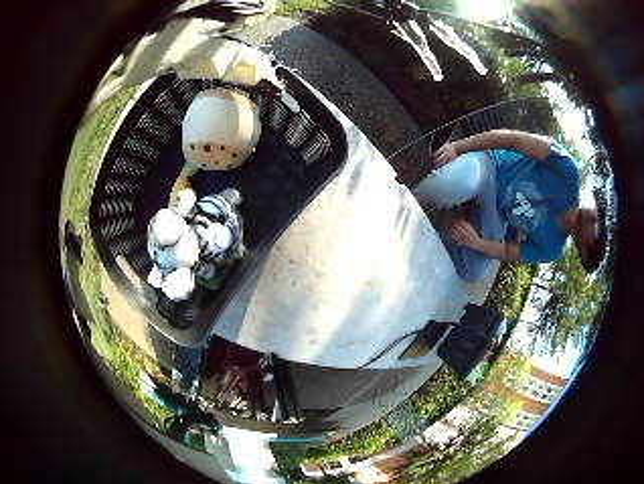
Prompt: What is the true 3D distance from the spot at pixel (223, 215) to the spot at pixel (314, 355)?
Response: 0.450 metres.

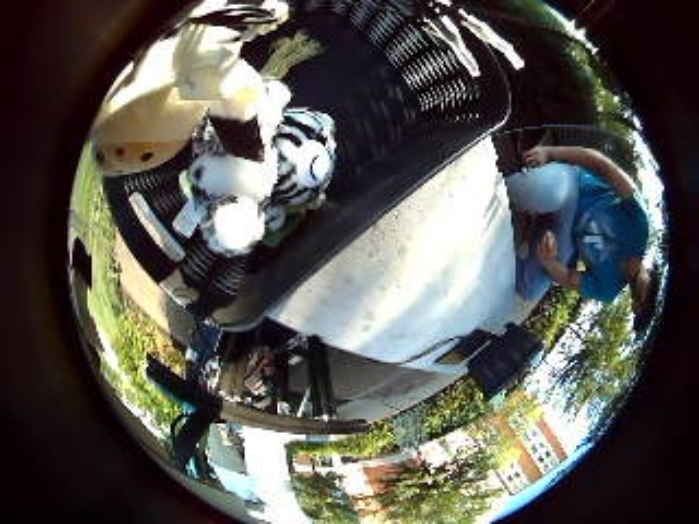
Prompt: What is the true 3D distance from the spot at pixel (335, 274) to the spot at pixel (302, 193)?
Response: 0.172 metres.

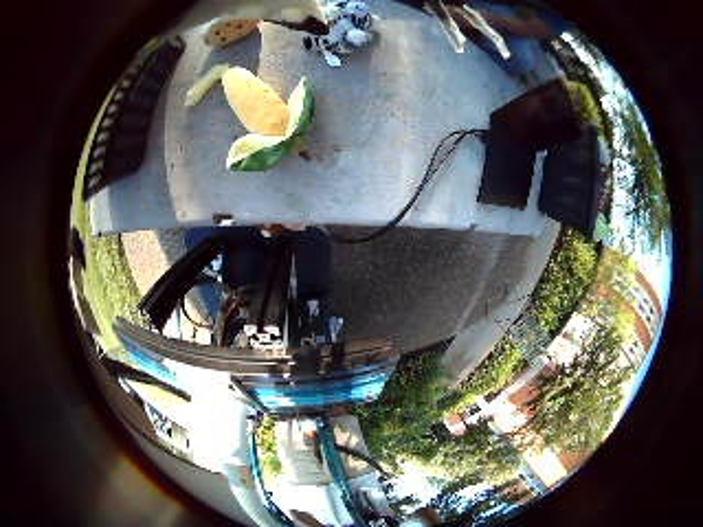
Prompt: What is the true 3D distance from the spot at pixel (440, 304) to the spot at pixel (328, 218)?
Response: 1.455 metres.

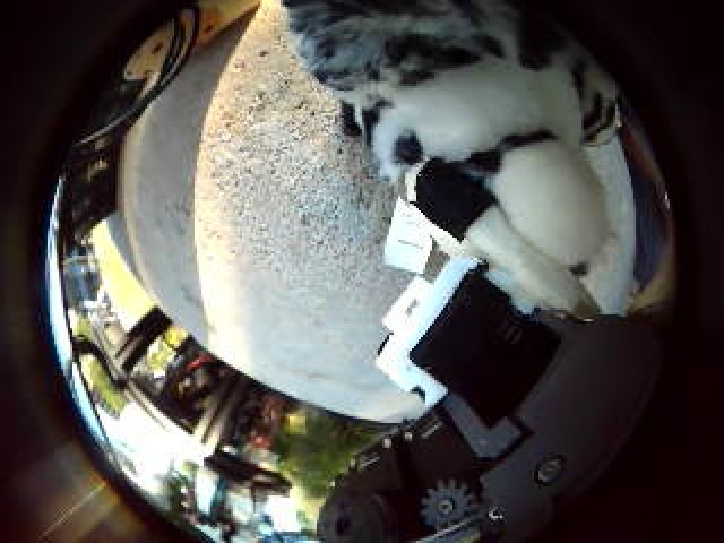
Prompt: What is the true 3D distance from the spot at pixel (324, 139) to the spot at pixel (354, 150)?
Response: 0.015 metres.

